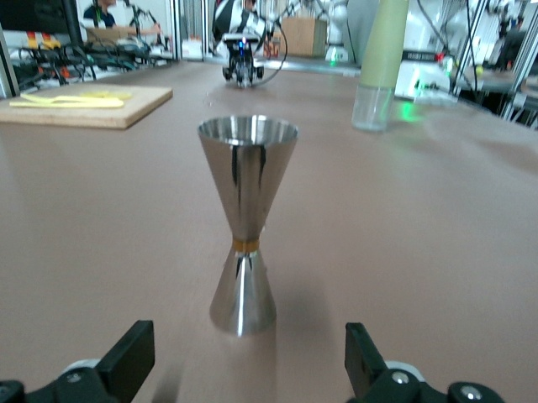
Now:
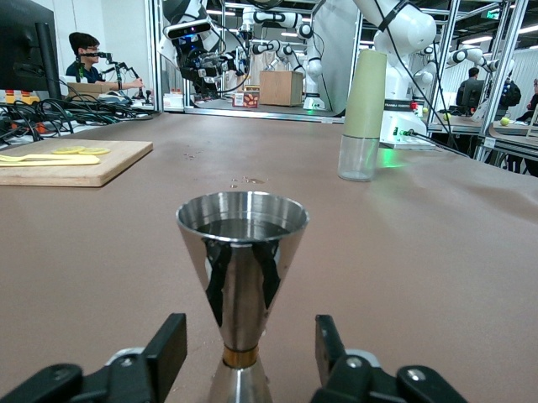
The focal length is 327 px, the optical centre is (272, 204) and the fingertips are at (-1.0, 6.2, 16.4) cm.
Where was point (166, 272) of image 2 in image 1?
[186, 199]
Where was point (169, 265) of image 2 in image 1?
[189, 195]
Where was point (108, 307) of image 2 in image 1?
[138, 224]
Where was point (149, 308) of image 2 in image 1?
[172, 226]
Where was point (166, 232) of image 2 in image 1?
[186, 168]
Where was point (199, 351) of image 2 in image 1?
[214, 256]
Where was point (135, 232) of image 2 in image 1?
[159, 167]
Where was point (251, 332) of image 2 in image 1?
[253, 222]
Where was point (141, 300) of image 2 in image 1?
[166, 220]
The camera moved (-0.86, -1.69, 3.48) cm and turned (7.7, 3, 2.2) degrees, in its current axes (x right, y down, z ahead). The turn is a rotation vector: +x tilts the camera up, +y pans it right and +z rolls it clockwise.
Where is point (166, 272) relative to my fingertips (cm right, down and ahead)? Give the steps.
Same point in image 1: (186, 199)
Lens distortion: small
With the camera's turn undone = (186, 199) rotated by (-7.7, -3, -2.2) degrees = (167, 247)
Parallax in y = 247 - 272 = -25 px
Pixels from centre = 247 - 204 = 43 px
Depth = (focal length * move down - pixels from centre * move ahead) / parallax = (327 * (-1.69) - 43 * 3.48) / (-25) = (-552.63 - 149.64) / (-25) = -702.27 / (-25) = 28.1 cm
Right of the camera = (x - centre x) * depth / focal length = (166 - 272) * 28.1 / 327 = -9.1 cm
Down from the camera = (y - centre y) * depth / focal length = (272 - 204) * 28.1 / 327 = 5.8 cm
From the fingertips = (right, down, depth) - fingertips = (-9.1, 5.8, 28.1) - (-1.0, 6.2, 16.4) = (-8.1, -0.4, 11.7) cm
Between the fingers? no
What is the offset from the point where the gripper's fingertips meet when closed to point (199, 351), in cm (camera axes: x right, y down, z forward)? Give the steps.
Same point in image 1: (214, 256)
Lens distortion: small
With the camera's turn undone = (214, 256) rotated by (-7.7, -3, -2.2) degrees = (197, 306)
Parallax in y = 306 - 351 = -45 px
Pixels from centre = 306 - 204 = 102 px
Depth = (focal length * move down - pixels from centre * move ahead) / parallax = (327 * (-1.69) - 102 * 3.48) / (-45) = (-552.63 - 354.96) / (-45) = -907.59 / (-45) = 20.2 cm
Right of the camera = (x - centre x) * depth / focal length = (199 - 272) * 20.2 / 327 = -4.5 cm
Down from the camera = (y - centre y) * depth / focal length = (351 - 204) * 20.2 / 327 = 9.1 cm
From the fingertips = (right, down, depth) - fingertips = (-4.5, 9.1, 20.2) - (-1.0, 6.2, 16.4) = (-3.5, 2.9, 3.8) cm
Between the fingers? no
